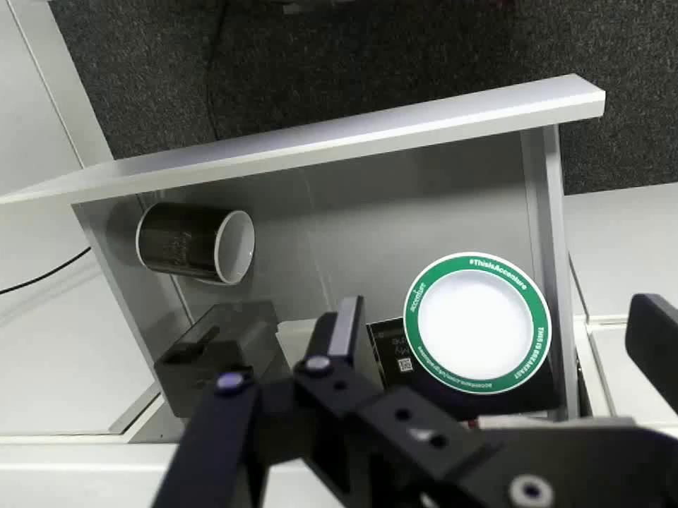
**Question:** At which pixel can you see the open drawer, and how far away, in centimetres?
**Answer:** column 412, row 197, 55 centimeters

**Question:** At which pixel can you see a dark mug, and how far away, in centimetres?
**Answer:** column 193, row 243, 53 centimeters

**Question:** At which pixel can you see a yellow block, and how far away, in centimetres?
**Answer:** Not visible.

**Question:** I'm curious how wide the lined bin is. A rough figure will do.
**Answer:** Not visible.

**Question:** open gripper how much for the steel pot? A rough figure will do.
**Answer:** Not found.

